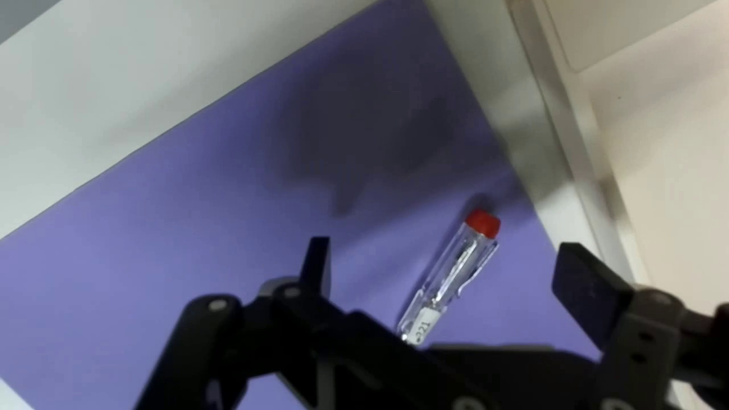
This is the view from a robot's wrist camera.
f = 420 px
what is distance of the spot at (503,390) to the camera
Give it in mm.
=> 84
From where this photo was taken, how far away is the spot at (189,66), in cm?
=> 17.2
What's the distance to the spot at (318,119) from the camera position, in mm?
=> 182
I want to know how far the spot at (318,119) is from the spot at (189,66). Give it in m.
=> 0.056
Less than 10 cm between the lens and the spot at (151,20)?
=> No
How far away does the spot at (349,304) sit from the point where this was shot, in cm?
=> 20.5
